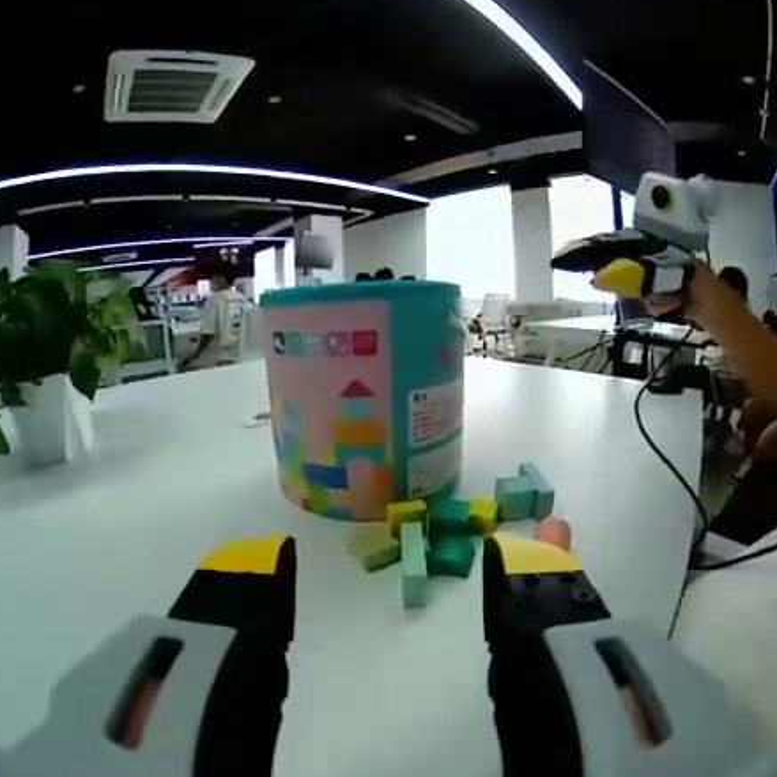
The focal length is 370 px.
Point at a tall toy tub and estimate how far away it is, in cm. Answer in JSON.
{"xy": [365, 399], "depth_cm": 29.1}
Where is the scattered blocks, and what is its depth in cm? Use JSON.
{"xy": [453, 531], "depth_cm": 26.3}
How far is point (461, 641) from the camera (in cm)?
17.8
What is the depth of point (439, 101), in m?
2.914
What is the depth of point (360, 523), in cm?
31.6
